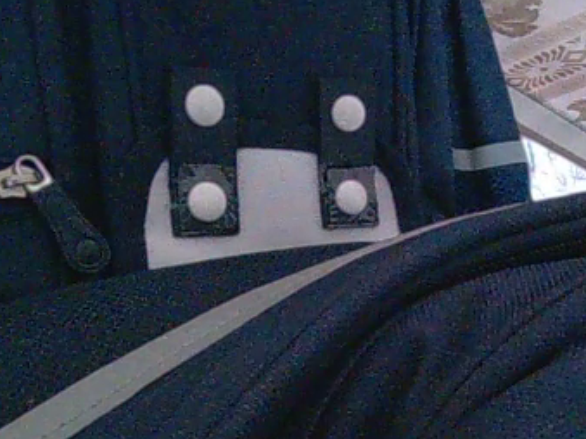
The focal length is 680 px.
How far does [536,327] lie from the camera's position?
7.5 cm

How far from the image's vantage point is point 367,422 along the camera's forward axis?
8.6 cm

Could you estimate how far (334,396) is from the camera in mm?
92

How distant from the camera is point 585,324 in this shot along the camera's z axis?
2.97 inches

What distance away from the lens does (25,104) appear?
16.9cm

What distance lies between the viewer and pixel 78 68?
0.580 feet

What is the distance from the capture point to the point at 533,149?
0.423m

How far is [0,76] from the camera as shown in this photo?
0.167 m
